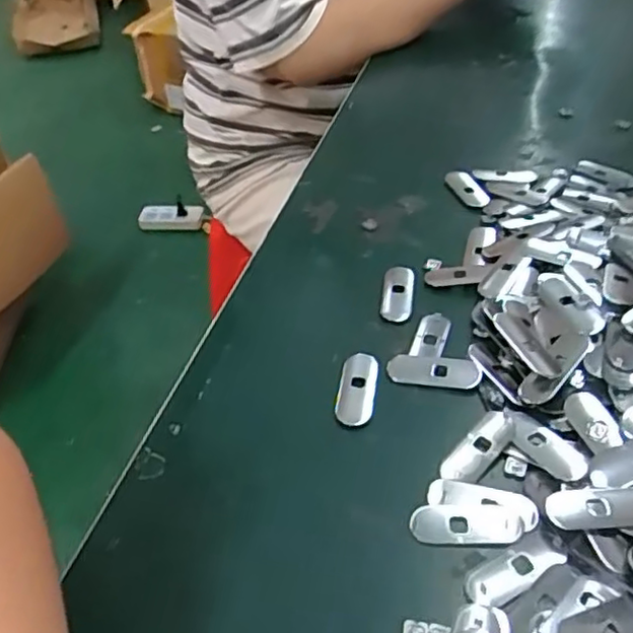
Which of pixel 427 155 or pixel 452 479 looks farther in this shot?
pixel 427 155

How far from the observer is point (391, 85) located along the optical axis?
673 millimetres

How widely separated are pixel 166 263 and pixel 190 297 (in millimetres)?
145

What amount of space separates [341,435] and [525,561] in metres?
0.108

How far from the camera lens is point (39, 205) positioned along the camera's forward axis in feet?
4.128

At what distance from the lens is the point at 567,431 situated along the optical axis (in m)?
0.340

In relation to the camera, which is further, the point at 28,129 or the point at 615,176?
the point at 28,129

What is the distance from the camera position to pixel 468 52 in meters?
0.719

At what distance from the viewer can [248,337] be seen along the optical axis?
1.351 feet

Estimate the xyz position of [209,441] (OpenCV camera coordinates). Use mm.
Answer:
(-57, 66, 354)

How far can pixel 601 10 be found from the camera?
796 mm

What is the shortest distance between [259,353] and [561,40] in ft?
1.818

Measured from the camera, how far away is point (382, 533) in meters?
0.311

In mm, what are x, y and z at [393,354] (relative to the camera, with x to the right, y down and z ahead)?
(44, 22, 386)

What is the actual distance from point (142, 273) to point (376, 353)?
3.953 feet

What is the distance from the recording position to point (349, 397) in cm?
36.7

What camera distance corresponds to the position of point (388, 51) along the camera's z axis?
70.8 centimetres

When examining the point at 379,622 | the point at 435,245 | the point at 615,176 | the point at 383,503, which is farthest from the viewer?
the point at 615,176

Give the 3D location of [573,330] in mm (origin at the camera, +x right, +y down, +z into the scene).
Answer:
(142, 8, 369)

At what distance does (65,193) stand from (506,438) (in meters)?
1.709

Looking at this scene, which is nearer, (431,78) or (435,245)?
(435,245)

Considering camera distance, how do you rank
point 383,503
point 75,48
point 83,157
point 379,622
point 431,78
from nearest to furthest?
point 379,622 < point 383,503 < point 431,78 < point 83,157 < point 75,48

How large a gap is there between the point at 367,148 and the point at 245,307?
8.12 inches
